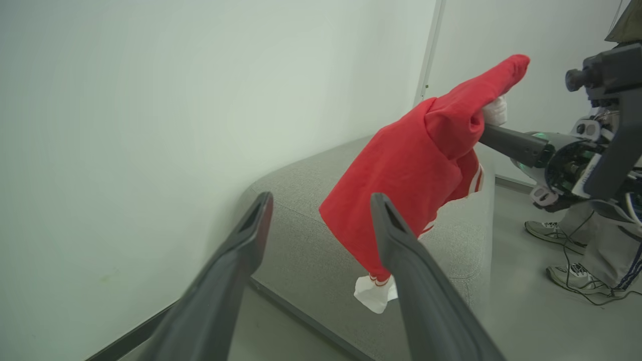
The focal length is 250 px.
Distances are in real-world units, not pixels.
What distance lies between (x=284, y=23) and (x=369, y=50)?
50.3 centimetres

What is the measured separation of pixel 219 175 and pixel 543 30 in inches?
70.13

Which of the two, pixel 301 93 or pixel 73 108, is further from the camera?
pixel 301 93

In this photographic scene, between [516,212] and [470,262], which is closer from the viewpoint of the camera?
[470,262]

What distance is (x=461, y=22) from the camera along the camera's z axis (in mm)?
1398

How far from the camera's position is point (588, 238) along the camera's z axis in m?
0.994

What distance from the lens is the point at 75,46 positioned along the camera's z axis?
304 mm

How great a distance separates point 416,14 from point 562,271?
1.353 metres

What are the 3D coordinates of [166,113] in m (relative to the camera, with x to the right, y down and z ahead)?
(-0.278, -0.142, 0.432)

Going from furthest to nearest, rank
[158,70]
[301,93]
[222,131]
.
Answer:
[301,93] > [222,131] > [158,70]

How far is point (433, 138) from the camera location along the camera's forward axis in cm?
19.6

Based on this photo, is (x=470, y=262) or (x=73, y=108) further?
(x=470, y=262)

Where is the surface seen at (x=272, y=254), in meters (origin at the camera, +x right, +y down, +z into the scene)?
(-0.107, 0.137, 0.535)

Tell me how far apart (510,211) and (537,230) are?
0.231 meters

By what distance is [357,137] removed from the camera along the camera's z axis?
1.152m

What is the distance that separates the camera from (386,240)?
0.107 metres

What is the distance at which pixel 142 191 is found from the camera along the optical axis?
44.5 cm

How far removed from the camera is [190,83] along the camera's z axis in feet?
1.474

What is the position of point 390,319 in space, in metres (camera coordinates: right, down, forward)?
(0.121, 0.220, 0.418)

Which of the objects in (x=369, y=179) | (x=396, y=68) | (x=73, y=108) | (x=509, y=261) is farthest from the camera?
(x=396, y=68)

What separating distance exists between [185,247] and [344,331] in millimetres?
403

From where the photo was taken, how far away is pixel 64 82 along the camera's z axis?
309mm

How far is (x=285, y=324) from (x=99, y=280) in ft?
1.353
